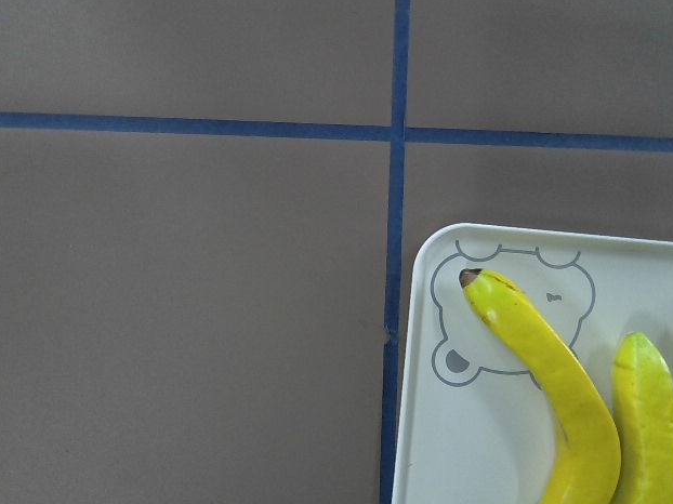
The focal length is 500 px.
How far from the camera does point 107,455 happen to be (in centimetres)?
33.6

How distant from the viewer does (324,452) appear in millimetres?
340

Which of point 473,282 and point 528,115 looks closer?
point 473,282

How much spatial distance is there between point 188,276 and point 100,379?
0.297ft

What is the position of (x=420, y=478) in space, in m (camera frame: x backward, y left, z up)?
(-0.339, -0.057, -0.153)

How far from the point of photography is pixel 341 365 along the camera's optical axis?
1.114 feet

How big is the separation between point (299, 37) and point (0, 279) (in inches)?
10.01

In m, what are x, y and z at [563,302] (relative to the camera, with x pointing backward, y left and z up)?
(-0.343, -0.155, -0.034)

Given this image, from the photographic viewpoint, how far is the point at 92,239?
0.33 metres

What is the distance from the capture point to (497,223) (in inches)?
13.45

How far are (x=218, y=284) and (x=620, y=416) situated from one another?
0.28 m

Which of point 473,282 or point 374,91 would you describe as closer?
point 473,282

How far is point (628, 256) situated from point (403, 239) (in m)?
0.15

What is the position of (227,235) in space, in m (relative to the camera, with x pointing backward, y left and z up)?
(-0.336, 0.072, 0.011)

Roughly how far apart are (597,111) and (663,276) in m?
0.12

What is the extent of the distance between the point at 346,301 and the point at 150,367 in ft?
0.45

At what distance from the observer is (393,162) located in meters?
0.34

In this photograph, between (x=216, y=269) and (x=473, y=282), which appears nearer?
(x=473, y=282)

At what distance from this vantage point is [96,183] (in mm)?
333

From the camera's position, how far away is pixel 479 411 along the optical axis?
341mm

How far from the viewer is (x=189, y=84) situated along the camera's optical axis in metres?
0.33
